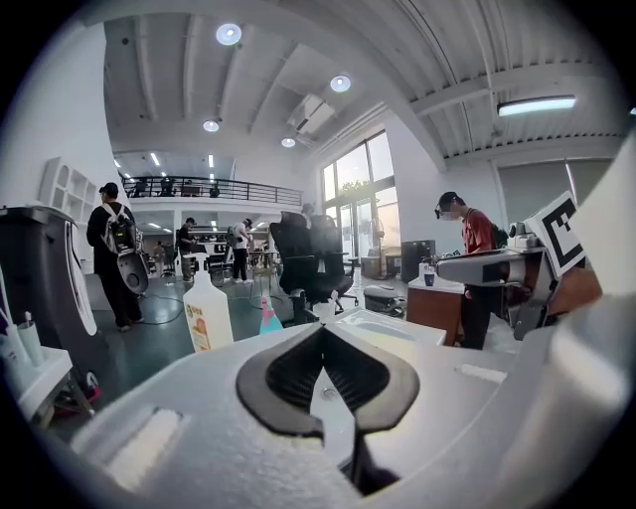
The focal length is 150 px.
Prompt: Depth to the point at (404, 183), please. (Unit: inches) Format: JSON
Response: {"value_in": 127.8}

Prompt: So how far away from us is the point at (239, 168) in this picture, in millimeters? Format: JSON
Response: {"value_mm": 4995}

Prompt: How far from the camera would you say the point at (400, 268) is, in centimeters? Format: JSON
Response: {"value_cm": 296.7}

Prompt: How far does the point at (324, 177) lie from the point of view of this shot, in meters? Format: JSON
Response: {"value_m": 5.916}

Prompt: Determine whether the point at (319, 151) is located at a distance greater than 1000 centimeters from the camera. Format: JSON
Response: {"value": false}

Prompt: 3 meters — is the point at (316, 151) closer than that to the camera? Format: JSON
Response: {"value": false}

